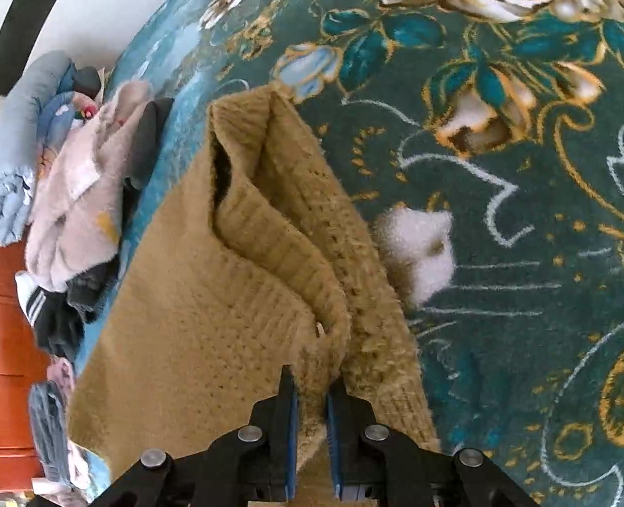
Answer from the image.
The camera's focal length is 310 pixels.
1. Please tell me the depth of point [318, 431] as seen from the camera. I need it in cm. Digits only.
10.3
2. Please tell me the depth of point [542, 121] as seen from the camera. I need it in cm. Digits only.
10.9
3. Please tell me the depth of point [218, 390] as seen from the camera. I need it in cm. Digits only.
15.6
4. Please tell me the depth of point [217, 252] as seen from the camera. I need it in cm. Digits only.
15.9
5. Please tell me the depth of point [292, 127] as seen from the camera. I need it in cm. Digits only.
17.5
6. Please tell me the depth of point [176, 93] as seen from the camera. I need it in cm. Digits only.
39.3
